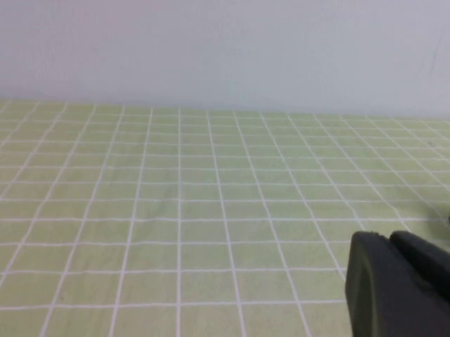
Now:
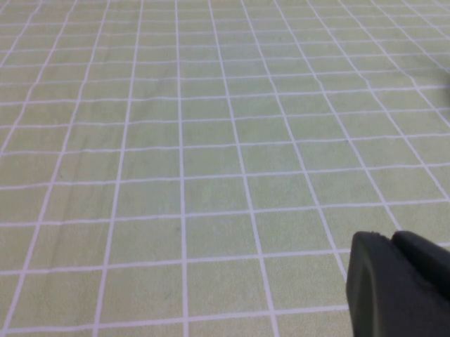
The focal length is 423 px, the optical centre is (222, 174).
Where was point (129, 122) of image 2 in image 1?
[131, 243]
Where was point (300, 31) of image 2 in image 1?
[291, 159]
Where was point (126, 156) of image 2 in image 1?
[126, 278]
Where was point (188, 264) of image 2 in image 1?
out of view
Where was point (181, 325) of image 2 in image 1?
out of view
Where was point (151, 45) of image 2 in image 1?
[155, 167]
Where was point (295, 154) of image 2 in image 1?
[288, 282]
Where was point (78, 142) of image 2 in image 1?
[81, 262]
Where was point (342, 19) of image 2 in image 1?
[329, 148]
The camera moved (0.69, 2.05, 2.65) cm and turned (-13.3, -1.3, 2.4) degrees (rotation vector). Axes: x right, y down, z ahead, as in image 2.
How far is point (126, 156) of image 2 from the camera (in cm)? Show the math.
In image 1: (126, 278)
Lens distortion: small
With the camera's turn undone = (126, 278) rotated by (13.3, 1.3, -2.4) degrees = (141, 181)
Parallax in y = 181 - 156 = 25 px
Pixels from centre = 181 - 174 = 7 px
Depth = (focal length × move down - pixels from centre × move ahead) / parallax = (423 × 2.05 - 7 × 2.65) / 25 = (867.15 - 18.55) / 25 = 848.6 / 25 = 33.9 cm
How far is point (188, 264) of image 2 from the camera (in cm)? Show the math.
In image 1: out of view, so can't triangulate
Estimated depth ≈ 26.3 cm
